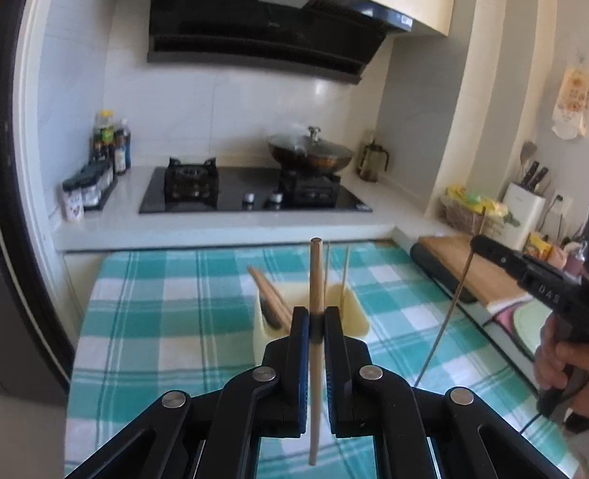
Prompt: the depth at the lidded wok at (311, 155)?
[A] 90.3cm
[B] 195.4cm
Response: A

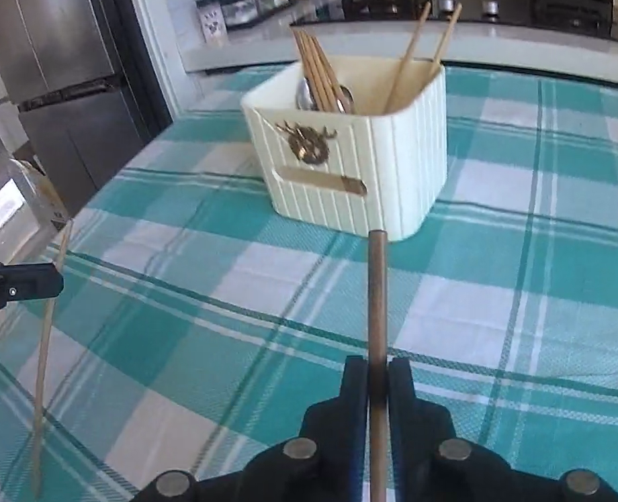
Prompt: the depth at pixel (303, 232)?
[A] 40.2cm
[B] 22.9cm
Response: A

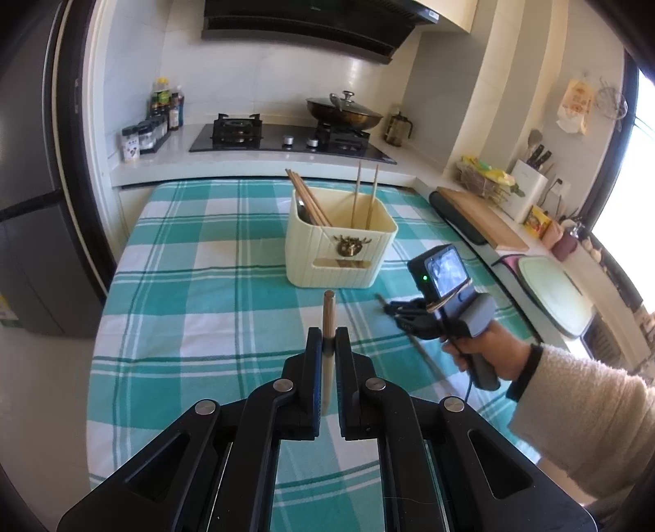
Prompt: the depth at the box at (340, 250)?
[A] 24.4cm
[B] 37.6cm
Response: B

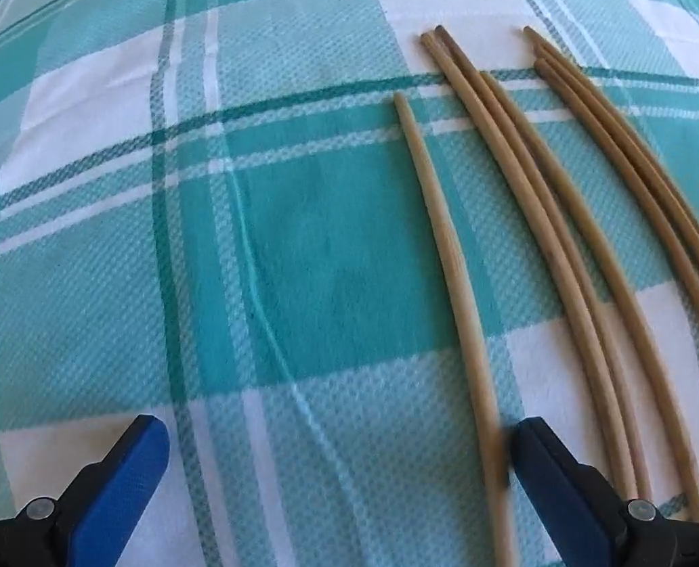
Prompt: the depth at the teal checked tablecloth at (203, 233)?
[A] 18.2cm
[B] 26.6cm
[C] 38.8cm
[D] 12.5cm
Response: D

